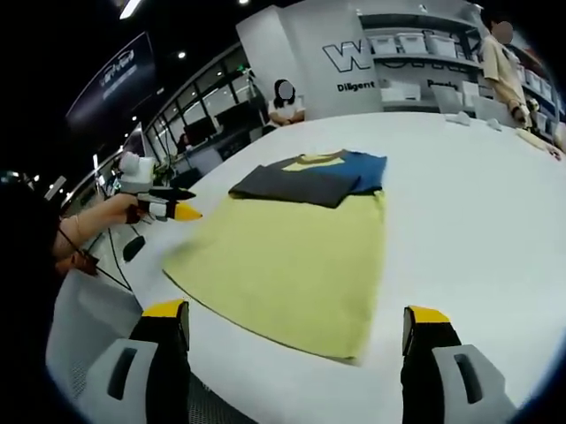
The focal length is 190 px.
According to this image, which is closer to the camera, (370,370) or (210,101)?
(370,370)

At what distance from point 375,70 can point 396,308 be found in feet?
8.57

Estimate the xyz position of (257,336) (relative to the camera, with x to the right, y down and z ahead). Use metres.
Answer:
(-0.035, 0.114, 0.157)

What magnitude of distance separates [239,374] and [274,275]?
0.12 m

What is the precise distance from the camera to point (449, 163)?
0.916ft

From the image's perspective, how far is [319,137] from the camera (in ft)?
2.10

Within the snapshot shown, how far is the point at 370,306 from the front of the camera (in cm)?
14.9

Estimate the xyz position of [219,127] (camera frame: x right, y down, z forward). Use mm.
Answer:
(-1547, -1972, 3355)

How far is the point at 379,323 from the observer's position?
0.13 m

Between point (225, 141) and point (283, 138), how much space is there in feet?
5.22

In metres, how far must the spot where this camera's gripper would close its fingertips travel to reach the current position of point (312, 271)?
0.07

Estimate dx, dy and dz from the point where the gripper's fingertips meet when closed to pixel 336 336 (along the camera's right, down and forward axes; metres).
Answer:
(0.026, 0.045, 0.009)

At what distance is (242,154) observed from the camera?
0.80 m

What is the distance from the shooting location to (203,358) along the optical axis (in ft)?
0.47

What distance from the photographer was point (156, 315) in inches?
2.83

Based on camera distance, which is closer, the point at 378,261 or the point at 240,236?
the point at 378,261

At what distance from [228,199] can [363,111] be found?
2495 mm

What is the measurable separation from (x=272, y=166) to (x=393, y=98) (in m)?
1.85

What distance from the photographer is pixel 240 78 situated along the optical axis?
2.73m

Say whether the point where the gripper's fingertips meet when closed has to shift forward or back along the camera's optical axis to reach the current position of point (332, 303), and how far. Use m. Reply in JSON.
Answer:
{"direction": "forward", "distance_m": 0.037}

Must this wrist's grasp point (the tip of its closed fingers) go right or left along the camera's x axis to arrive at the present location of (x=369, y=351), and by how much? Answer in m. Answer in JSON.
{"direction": "right", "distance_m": 0.051}

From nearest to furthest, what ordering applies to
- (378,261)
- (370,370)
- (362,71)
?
(370,370) → (378,261) → (362,71)

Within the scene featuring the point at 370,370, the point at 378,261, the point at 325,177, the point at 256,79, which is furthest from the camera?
the point at 256,79

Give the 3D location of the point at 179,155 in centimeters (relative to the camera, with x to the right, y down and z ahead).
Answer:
(-179.6, -105.1, 243.0)

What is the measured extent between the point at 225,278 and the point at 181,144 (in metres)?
3.09

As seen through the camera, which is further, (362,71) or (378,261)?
(362,71)

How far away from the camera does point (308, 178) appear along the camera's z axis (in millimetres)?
371
